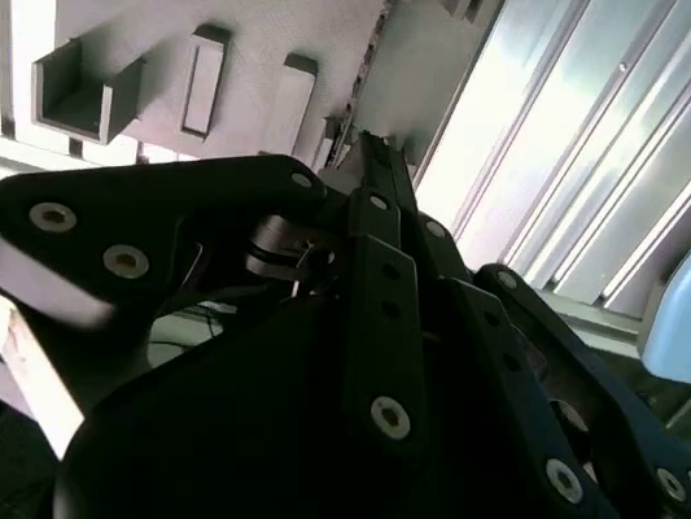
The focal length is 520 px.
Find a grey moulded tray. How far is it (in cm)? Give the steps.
Position in the image: (78, 104)
Edges: (33, 76), (136, 107)
Size in the image = √((136 - 33)² + (107 - 76)²) = 108 px
True size ≈ 5.1 cm
Depth = focal length × true size / size in the image = 520 × 5.1 / 108 = 24.6 cm
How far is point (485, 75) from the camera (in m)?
0.272
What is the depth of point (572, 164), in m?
0.297
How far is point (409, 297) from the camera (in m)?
0.092
